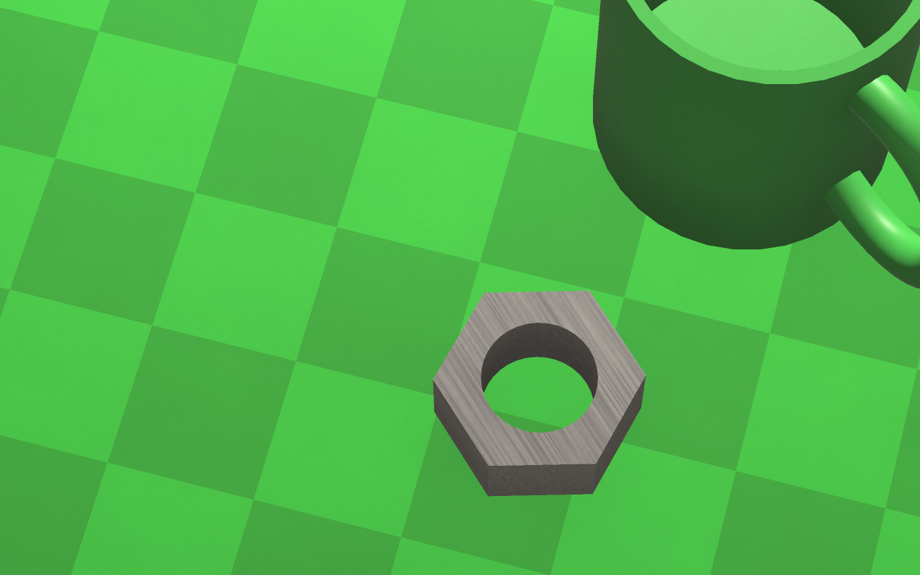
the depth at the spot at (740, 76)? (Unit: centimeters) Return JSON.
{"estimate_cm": 60.6}
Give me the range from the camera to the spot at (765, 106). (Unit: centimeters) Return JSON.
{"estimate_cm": 61.5}
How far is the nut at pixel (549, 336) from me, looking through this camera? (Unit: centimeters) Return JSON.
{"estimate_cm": 66.2}
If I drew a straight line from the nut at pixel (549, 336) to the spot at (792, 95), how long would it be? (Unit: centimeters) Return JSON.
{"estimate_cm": 8.4}
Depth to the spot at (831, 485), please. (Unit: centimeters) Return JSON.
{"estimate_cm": 66.3}
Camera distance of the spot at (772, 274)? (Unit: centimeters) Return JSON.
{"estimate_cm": 68.1}
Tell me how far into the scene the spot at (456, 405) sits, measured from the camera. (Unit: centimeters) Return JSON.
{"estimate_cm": 64.8}
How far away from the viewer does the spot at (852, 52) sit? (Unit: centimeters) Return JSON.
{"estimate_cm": 69.6}
